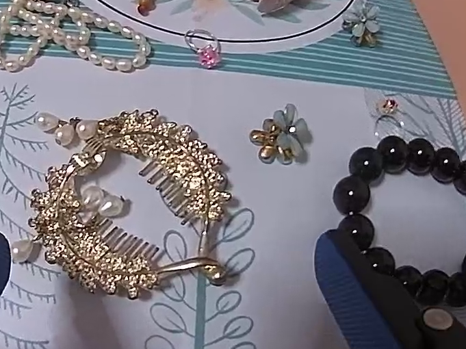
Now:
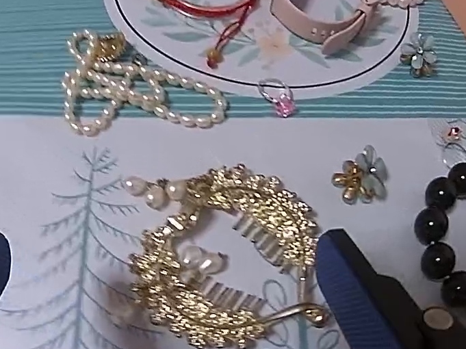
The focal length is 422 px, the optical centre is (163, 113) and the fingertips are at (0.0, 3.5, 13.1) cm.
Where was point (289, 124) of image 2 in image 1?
[211, 76]
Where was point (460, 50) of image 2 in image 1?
[409, 26]
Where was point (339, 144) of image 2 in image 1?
[262, 101]
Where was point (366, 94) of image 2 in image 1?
[299, 55]
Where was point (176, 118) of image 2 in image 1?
[97, 60]
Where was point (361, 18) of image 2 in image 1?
out of view
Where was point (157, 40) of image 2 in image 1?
out of view
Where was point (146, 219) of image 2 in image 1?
[54, 156]
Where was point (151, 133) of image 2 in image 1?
[71, 73]
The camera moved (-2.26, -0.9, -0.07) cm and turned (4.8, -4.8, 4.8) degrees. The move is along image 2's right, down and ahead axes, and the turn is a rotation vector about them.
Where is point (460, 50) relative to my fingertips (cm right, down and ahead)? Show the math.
Same point in image 1: (409, 26)
Lens distortion: too large to triangulate
Depth by eye ≈ 21.9 cm
Right of the camera ≈ 19.0 cm
Down from the camera ≈ -4.0 cm
From the fingertips = (right, down, depth) - fingertips = (19.0, -4.0, 21.9) - (0.0, 3.5, 13.1) = (19.0, -7.5, 8.8) cm
Would closing now pinch that exact spot? no
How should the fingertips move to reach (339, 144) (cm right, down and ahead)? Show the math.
Same point in image 1: (262, 101)
Lens distortion: too large to triangulate
Depth by eye ≈ 19.1 cm
Right of the camera ≈ 8.5 cm
Down from the camera ≈ 1.5 cm
From the fingertips = (right, down, depth) - fingertips = (8.5, 1.5, 19.1) - (0.0, 3.5, 13.1) = (8.5, -2.0, 6.0) cm
Would closing now pinch that exact spot? no
